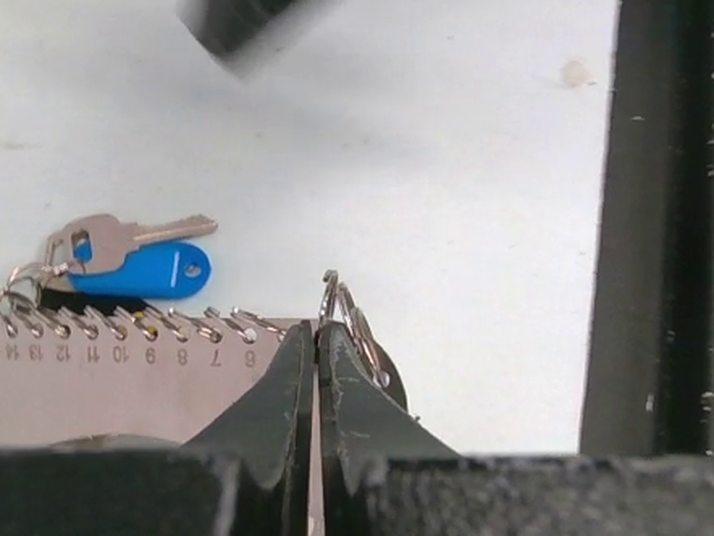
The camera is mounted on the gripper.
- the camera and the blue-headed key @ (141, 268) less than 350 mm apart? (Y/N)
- Y
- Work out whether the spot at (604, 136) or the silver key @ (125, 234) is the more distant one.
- the spot at (604, 136)
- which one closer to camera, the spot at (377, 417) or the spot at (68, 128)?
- the spot at (377, 417)
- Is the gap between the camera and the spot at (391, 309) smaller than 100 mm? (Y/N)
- N
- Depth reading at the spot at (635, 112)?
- 268 mm
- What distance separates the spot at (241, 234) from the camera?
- 226 mm
